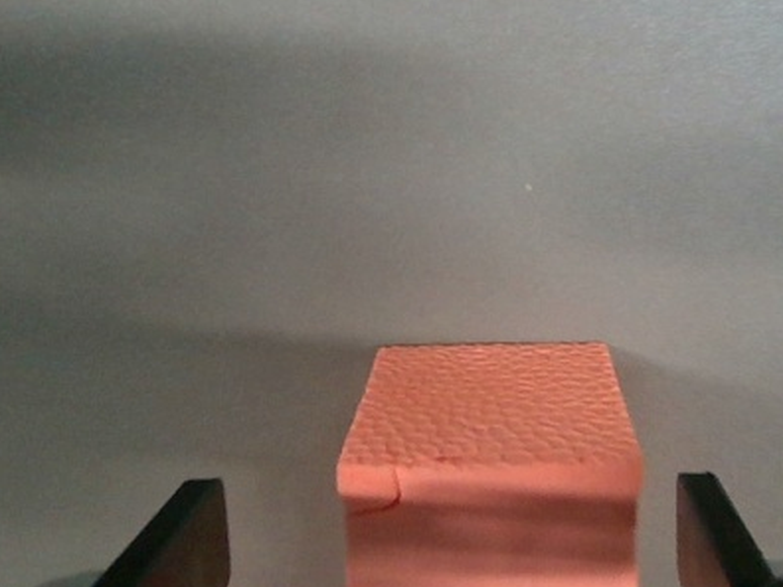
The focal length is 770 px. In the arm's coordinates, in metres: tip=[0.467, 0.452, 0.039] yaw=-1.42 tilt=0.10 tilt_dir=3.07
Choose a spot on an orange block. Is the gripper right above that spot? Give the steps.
Orange block: pixel (489, 469)
Spot straight below the gripper: (454, 485)
Offset right in the image ≈ 0.008 m
Offset up in the image ≈ 0.015 m
Image right, in the arm's axes = (cos(yaw), sin(yaw)) = (cos(-1.42), sin(-1.42)) = (0.150, -0.989)
Image up, in the arm's axes = (-sin(yaw), cos(yaw)) = (0.989, 0.150)
Move = offset right × image right + offset up × image up = 0.008 × (0.150, -0.989) + 0.015 × (0.989, 0.150) = (0.016, -0.006) m
New position = tip + move = (0.467, 0.452) + (0.016, -0.006) = (0.483, 0.446) m
Distance to move = √(0.016² + (-0.006)²) = 0.017 m
Lined up (within 0.02 m)? 0.017 < 0.02, so yes
